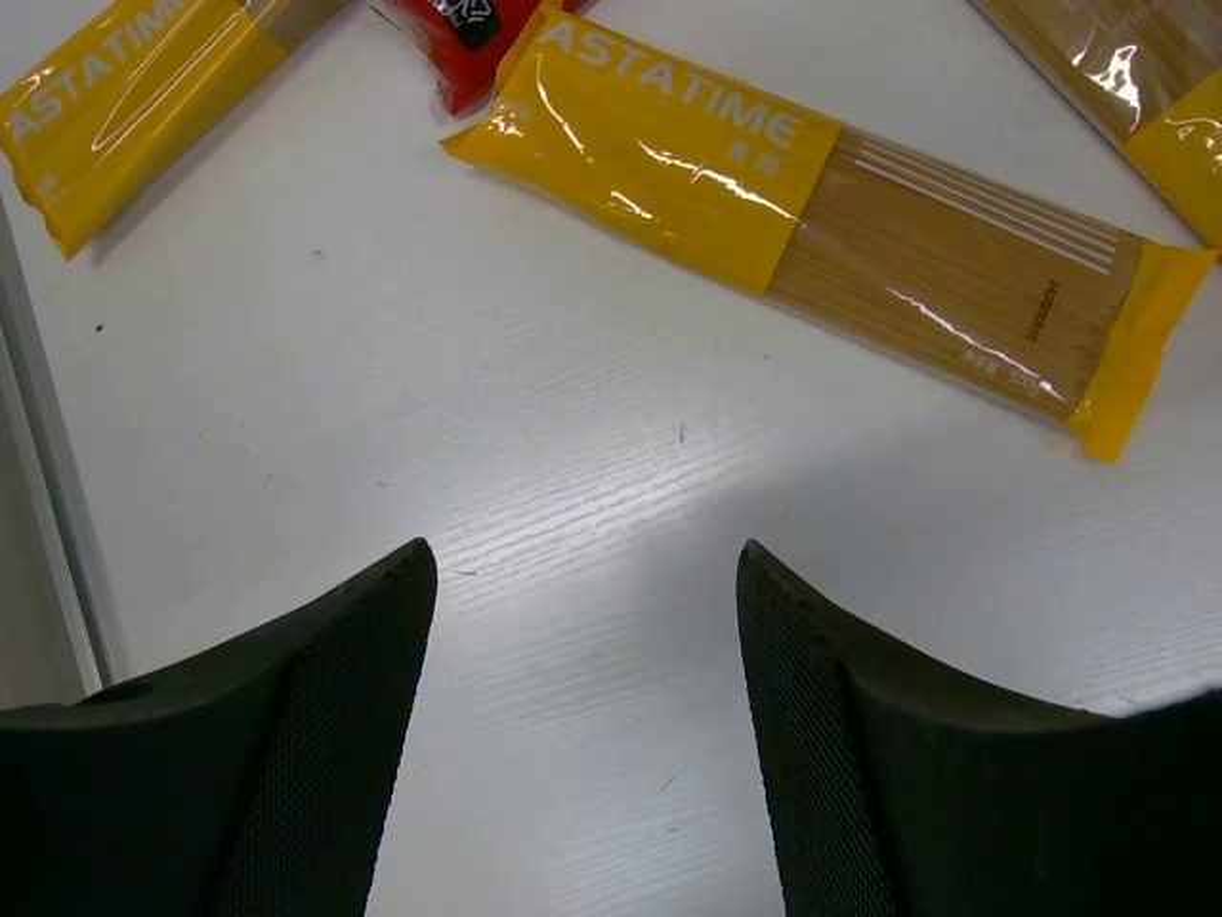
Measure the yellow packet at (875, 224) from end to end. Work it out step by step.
Actual span ≈ 29.1 cm
Endpoints: (512, 54), (1160, 358)
Span in the image = sqrt((1160 - 512)^2 + (358 - 54)^2) = 716 px
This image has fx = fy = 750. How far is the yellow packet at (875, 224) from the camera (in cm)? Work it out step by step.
Distance = focal length * actual span / span in the image = 750 * 29.1 / 716 = 30.5 cm
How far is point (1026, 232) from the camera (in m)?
0.298
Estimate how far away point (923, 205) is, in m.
0.296
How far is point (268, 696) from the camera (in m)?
0.078
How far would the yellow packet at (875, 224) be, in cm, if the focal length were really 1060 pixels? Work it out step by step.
Distance = focal length * actual span / span in the image = 1060 * 29.1 / 716 = 43.1 cm
